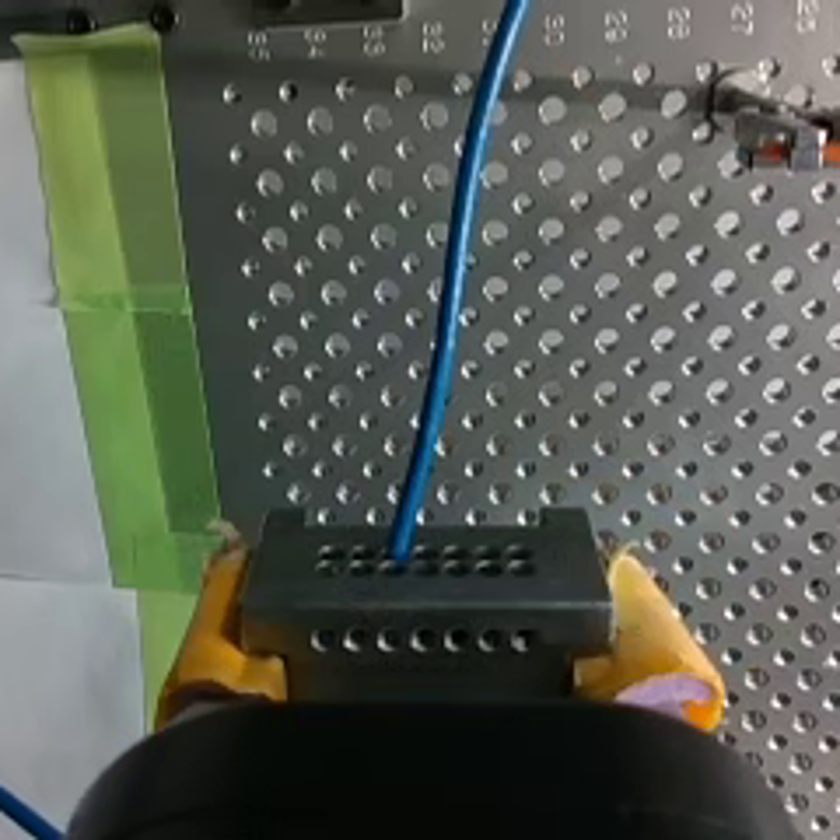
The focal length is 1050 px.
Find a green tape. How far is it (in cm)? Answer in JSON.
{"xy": [96, 82], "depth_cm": 37.0}
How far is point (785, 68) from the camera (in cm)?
34.4
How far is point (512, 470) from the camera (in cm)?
40.5
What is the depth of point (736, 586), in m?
0.411
